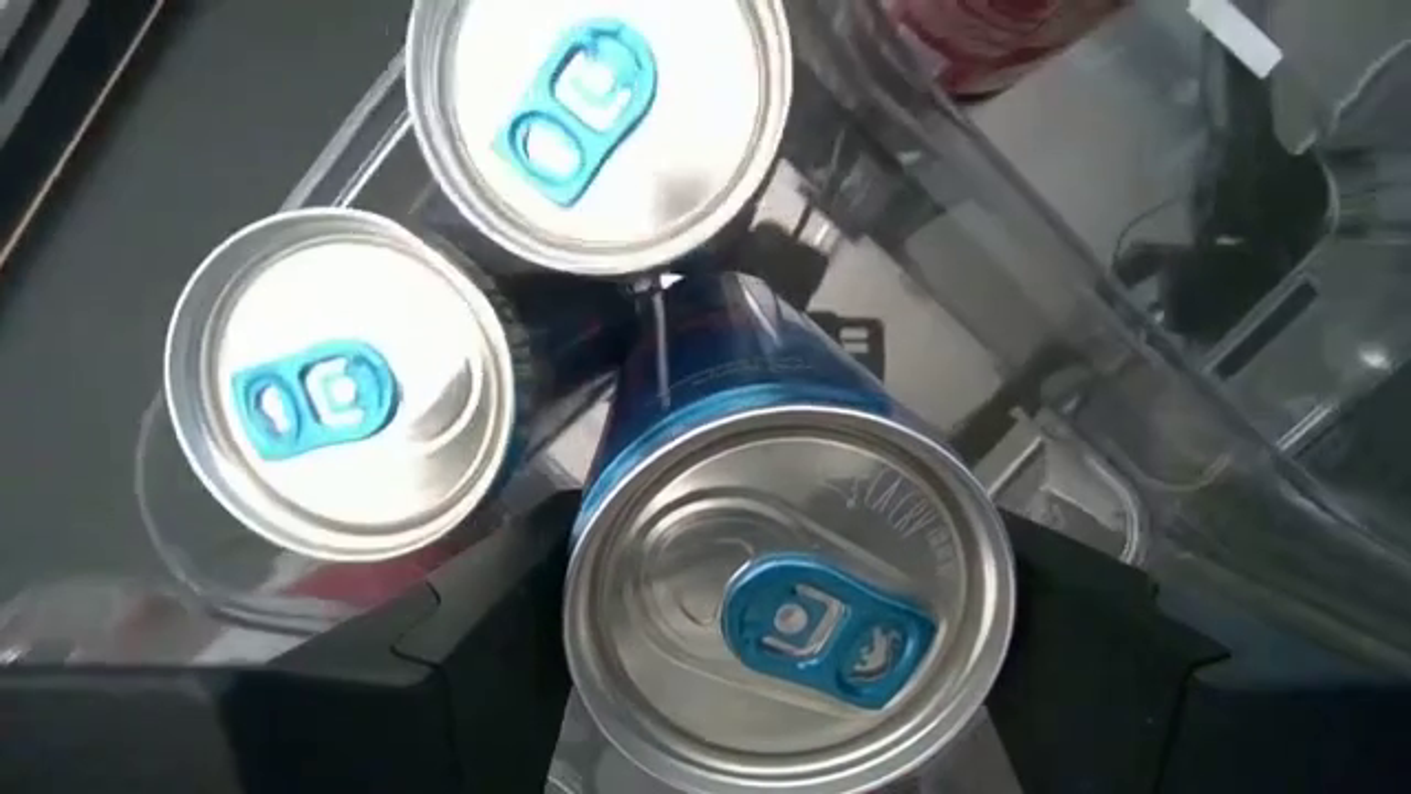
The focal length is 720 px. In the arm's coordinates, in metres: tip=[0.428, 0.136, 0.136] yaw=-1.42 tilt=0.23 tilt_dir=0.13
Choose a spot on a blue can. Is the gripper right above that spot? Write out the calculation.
Blue can: pixel (790, 596)
Where the gripper would land: (777, 530)
Offset right in the picture ≈ -0.002 m
Offset up in the picture ≈ 0.001 m
Picture right, in the arm's axes = (cos(yaw), sin(yaw)) = (cos(-1.42), sin(-1.42)) = (0.150, -0.989)
Picture up, in the arm's axes = (-sin(yaw), cos(yaw)) = (0.989, 0.150)
Move = offset right × picture right + offset up × picture up = -0.002 × (0.150, -0.989) + 0.001 × (0.989, 0.150) = (0.001, 0.002) m
Goal = tip + move = (0.428, 0.136) + (0.001, 0.002) = (0.429, 0.138) m
Length of the move = √(0.001² + 0.002²) = 0.002 m
Lined up (within 0.02 m)? 0.002 < 0.02, so yes
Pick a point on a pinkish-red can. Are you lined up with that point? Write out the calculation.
Pinkish-red can: pixel (986, 40)
Where the gripper would land: (777, 530)
Offset right in the picture ≈ 0.058 m
Offset up in the picture ≈ 0.099 m
Picture right, in the arm's axes = (cos(yaw), sin(yaw)) = (cos(-1.42), sin(-1.42)) = (0.150, -0.989)
Picture up, in the arm's axes = (-sin(yaw), cos(yaw)) = (0.989, 0.150)
Move = offset right × picture right + offset up × picture up = 0.058 × (0.150, -0.989) + 0.099 × (0.989, 0.150) = (0.107, -0.043) m
Goal = tip + move = (0.428, 0.136) + (0.107, -0.043) = (0.535, 0.093) m
Length of the move = √(0.107² + (-0.043)²) = 0.115 m
Lined up (within 0.02 m)? 0.115 ≥ 0.02, so no
